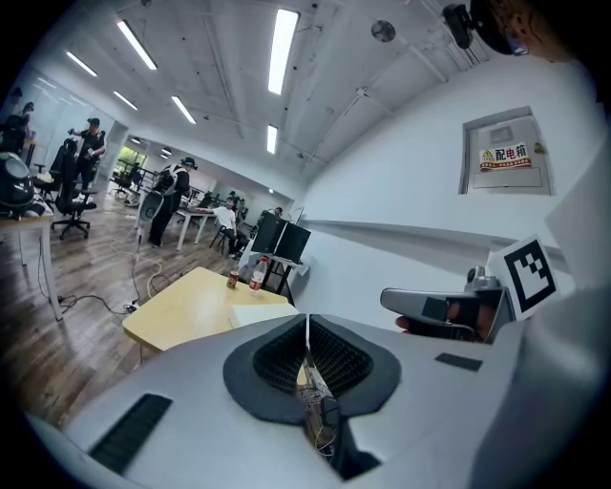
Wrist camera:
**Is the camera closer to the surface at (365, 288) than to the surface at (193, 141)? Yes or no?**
yes

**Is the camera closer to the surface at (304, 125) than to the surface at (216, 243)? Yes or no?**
yes

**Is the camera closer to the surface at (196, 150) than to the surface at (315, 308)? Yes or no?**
no

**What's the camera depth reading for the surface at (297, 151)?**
3.47m

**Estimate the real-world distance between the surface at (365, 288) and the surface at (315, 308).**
0.75m

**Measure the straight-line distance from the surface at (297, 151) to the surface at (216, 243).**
3.23m

